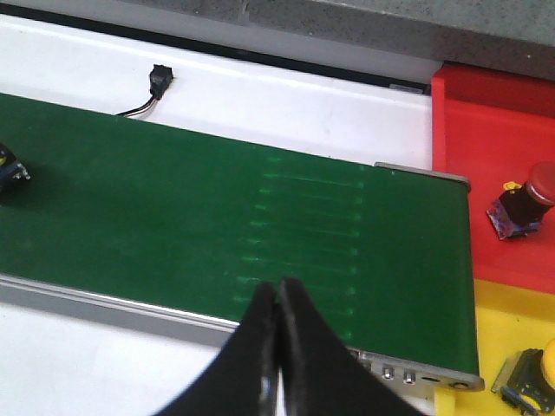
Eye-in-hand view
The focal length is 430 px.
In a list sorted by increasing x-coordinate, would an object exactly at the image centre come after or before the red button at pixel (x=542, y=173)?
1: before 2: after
1
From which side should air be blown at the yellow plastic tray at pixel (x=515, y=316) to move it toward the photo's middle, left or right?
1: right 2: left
1
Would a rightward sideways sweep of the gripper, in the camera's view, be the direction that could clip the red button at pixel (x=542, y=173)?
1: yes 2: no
1
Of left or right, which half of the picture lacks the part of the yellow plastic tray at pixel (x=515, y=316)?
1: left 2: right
1
